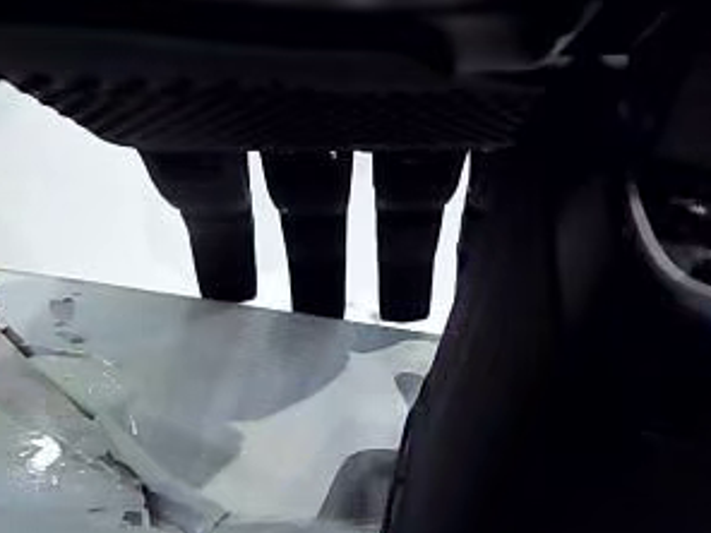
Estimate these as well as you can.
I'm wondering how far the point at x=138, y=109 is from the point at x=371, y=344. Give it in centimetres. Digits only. 13.1
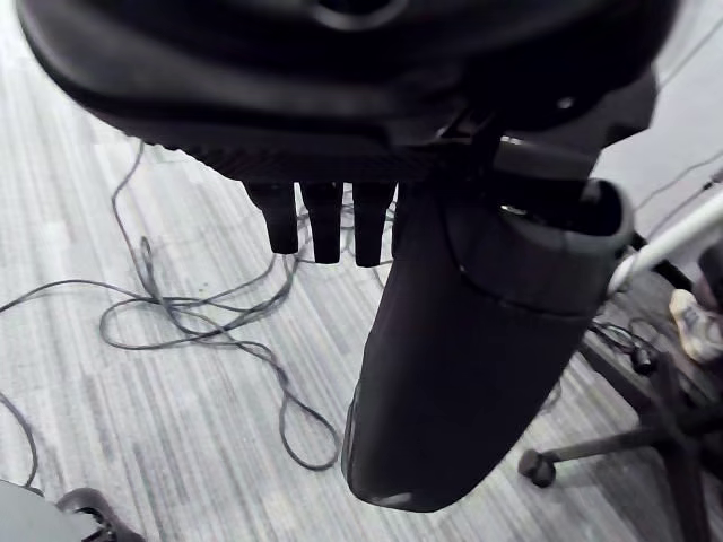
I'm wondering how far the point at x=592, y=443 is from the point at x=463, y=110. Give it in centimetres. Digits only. 82.7
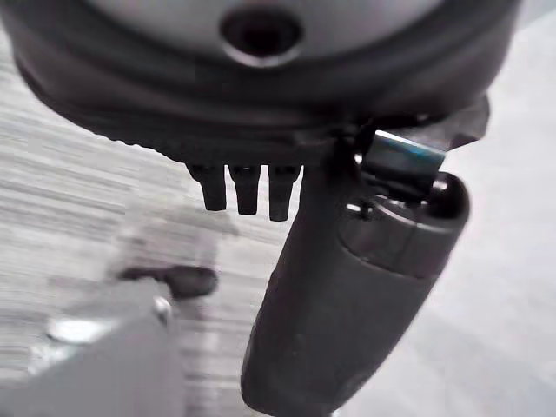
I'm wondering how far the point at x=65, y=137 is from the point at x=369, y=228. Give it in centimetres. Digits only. 70.3
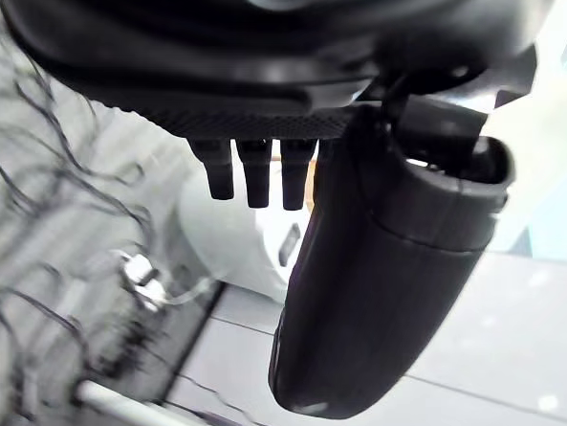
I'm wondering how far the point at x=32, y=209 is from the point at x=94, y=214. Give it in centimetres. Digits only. 13.6
